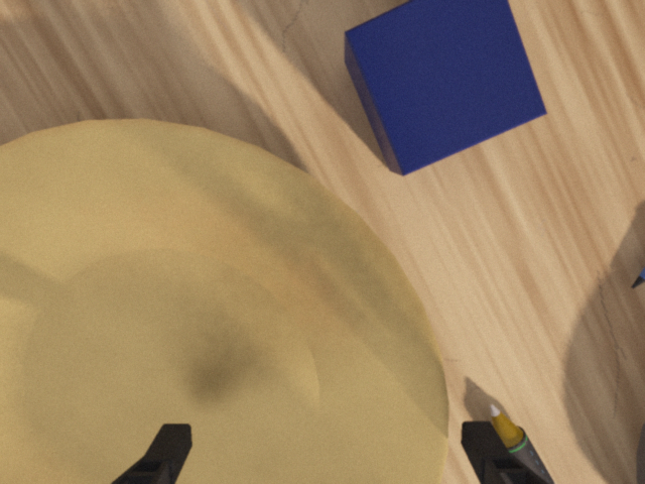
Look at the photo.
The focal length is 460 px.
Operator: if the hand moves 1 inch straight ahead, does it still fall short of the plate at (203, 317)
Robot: Nope.
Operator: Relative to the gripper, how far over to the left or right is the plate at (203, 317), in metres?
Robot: 0.042 to the left
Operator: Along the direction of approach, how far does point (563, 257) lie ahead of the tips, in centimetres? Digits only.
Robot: 1.3
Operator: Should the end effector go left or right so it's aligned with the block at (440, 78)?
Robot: right
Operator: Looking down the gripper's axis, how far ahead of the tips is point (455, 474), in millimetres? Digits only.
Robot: 15
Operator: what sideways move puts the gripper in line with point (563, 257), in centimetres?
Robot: 7.8 to the right
